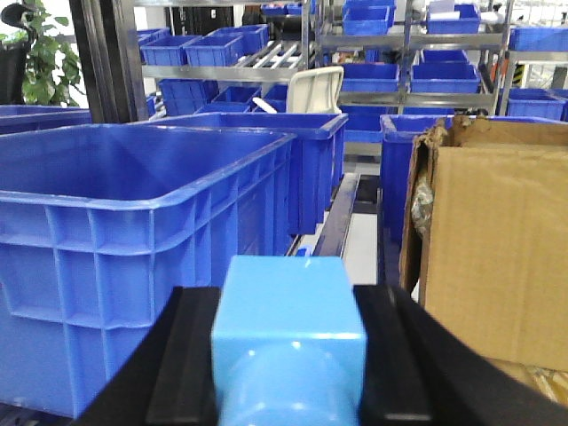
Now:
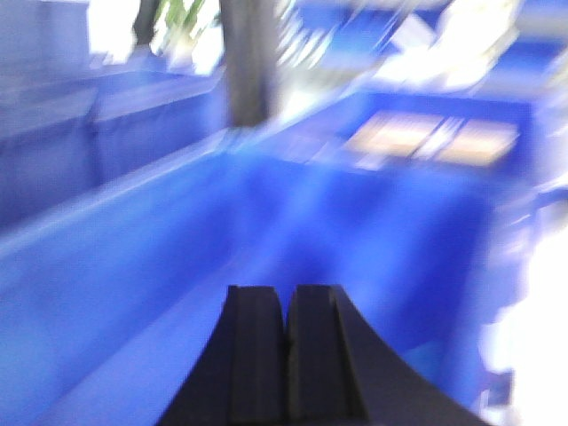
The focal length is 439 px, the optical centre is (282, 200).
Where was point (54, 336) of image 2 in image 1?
out of view
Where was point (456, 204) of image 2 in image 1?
[261, 142]
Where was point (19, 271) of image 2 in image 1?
out of view
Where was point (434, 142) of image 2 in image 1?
hidden
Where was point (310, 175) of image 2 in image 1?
[162, 138]
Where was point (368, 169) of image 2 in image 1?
[203, 127]
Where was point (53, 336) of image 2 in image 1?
out of view
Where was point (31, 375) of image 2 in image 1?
out of view
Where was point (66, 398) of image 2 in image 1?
out of view
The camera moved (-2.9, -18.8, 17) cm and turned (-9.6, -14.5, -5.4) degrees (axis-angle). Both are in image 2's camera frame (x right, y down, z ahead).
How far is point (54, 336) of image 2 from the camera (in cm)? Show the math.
In image 1: out of view, so can't triangulate
Depth ≈ 36.5 cm
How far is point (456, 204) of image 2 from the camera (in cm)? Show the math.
In image 1: (261, 142)
Lens distortion: small
Without the rotation = (261, 142) rotated by (9.6, 14.5, 5.4) degrees = (384, 66)
Disparity in y = 66 - 204 = -138 px
Pixels from centre = 66 - 200 = -134 px
Depth = (focal length · move down - pixels from centre · move ahead) / disparity = (439 · (-18.8) - (-134) · 17) / (-138) = (-8253.2 - (-2278)) / (-138) = -5975.2 / (-138) = 43.3 cm
